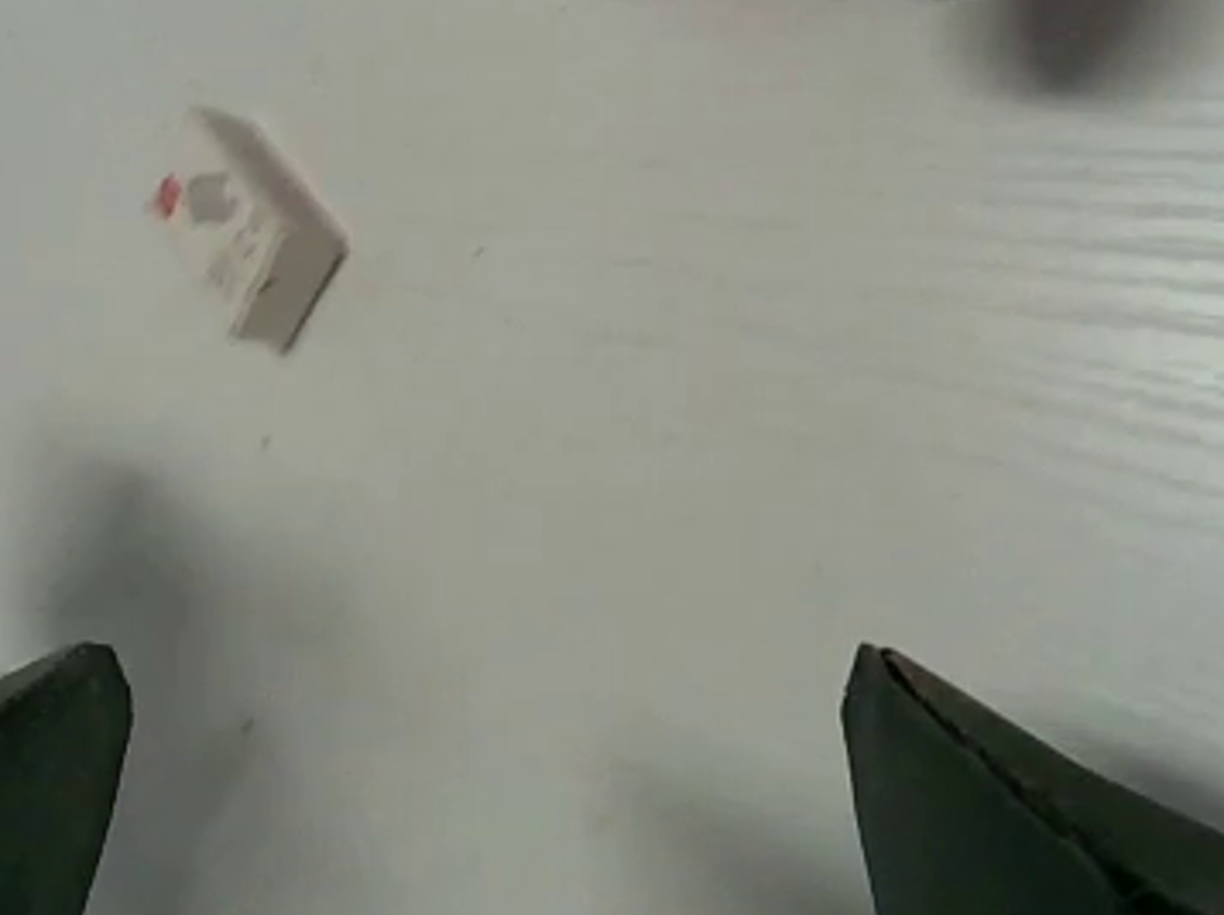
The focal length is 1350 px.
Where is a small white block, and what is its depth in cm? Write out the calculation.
Position in the image: (255, 234)
Edge pixels: (194, 255), (307, 190)
Size in pixels = √((307 - 194)² + (255 - 190)²) = 130 px
Actual size ≈ 3.0 cm
Depth = focal length · actual size / size in pixels = 1350 · 3.0 / 130 = 31.2 cm
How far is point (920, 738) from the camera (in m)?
0.125
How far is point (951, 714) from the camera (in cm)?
12.1
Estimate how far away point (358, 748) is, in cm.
28.7
